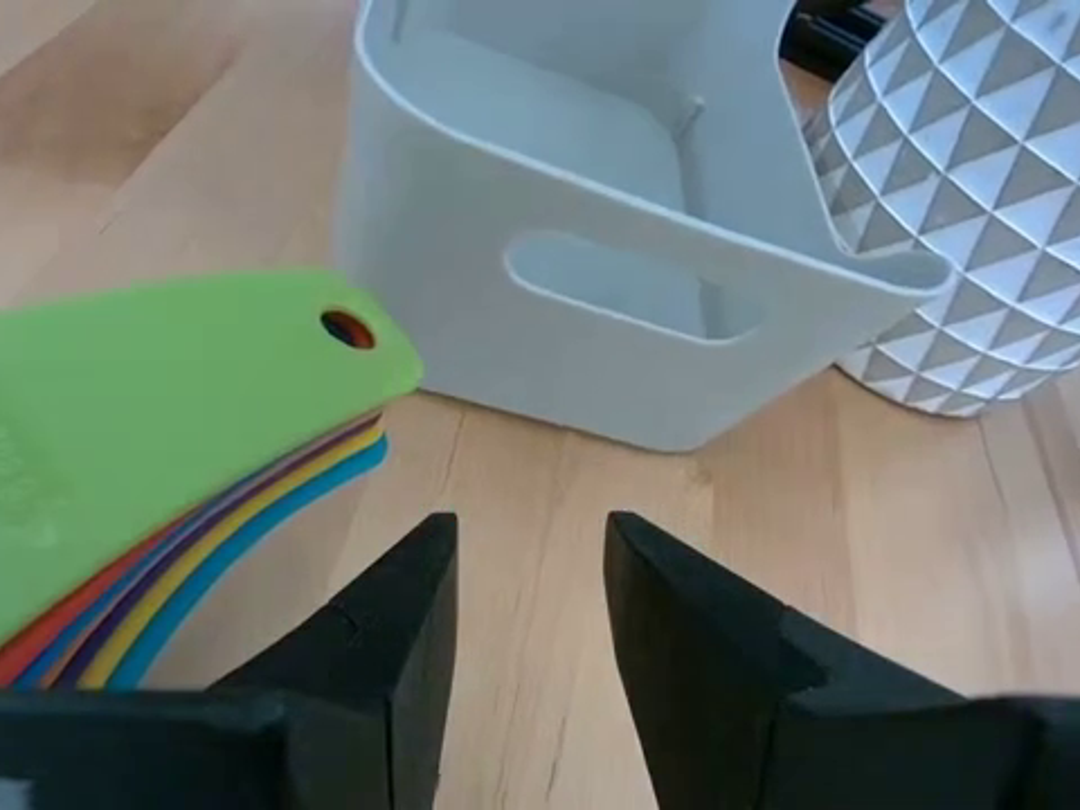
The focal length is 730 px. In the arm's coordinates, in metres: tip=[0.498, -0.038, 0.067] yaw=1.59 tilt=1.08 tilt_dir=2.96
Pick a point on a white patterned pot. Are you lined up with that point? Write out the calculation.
White patterned pot: pixel (991, 131)
Spot straight below the gripper: (405, 680)
Gap right in the picture: about 0.131 m
Gap up in the picture: about 0.133 m
Picture right, in the arm's axes = (cos(yaw), sin(yaw)) = (cos(1.59), sin(1.59)) = (-0.019, 1.000)
Picture up, in the arm's axes = (-sin(yaw), cos(yaw)) = (-1.000, -0.019)
Move = gap right * picture right + gap up * picture up = 0.131 * (-0.019, 1.000) + 0.133 * (-1.000, -0.019) = (-0.135, 0.128) m
Target = tip + move = (0.498, -0.038) + (-0.135, 0.128) = (0.363, 0.090) m
Length of the move = sqrt((-0.135)^2 + 0.128^2) = 0.186 m
Lined up (within 0.02 m)? 0.186 >= 0.02, so no
